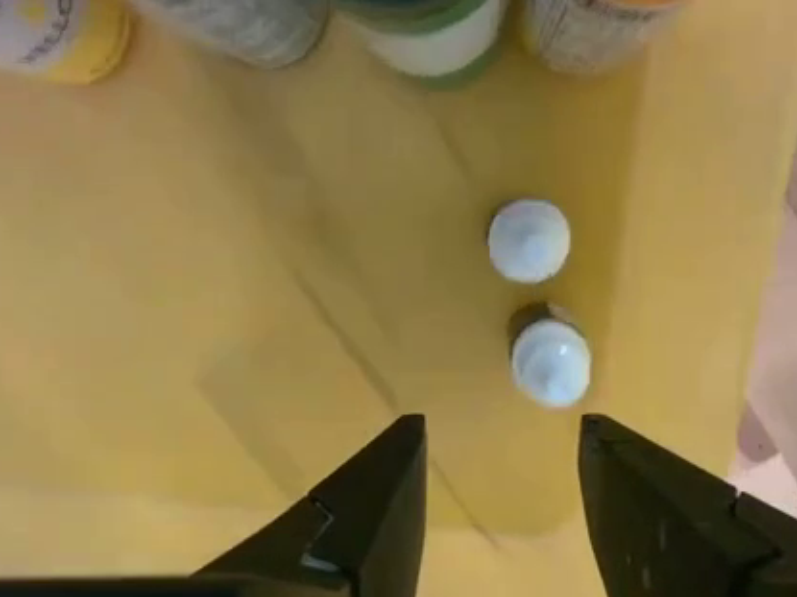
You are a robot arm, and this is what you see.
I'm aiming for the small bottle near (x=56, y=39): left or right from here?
Should be left.
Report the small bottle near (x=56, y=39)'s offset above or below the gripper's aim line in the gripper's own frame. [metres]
Move the gripper 0.070m up.
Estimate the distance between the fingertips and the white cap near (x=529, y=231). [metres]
Around 0.043m to the white cap near (x=529, y=231).
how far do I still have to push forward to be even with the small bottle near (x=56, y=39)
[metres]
0.051m in the pointing direction.
